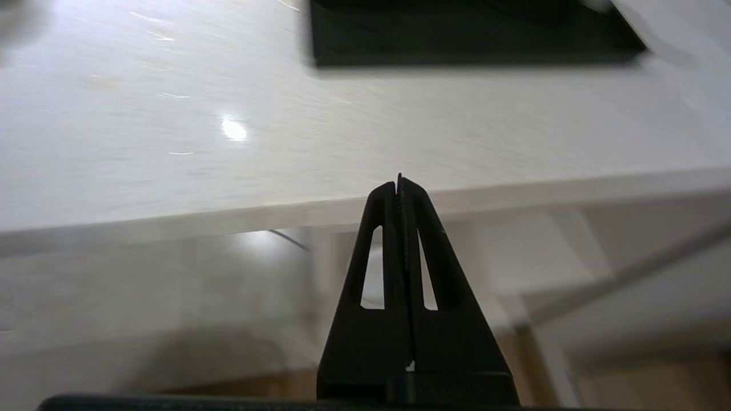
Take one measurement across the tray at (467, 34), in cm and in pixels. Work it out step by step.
Actual size: about 35.5 cm
Endpoints: (311, 34), (636, 34)
Apparent size = 636 - 311 = 325 px
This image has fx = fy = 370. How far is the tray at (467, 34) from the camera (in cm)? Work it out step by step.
Distance from the camera = focal length * actual size / apparent size = 370 * 35.5 / 325 = 40.4 cm
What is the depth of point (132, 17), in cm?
34.9
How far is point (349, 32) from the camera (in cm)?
36.6
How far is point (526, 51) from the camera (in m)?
0.372
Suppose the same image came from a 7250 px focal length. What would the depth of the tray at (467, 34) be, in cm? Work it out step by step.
Distance from the camera = focal length * actual size / apparent size = 7250 * 35.5 / 325 = 791.9 cm
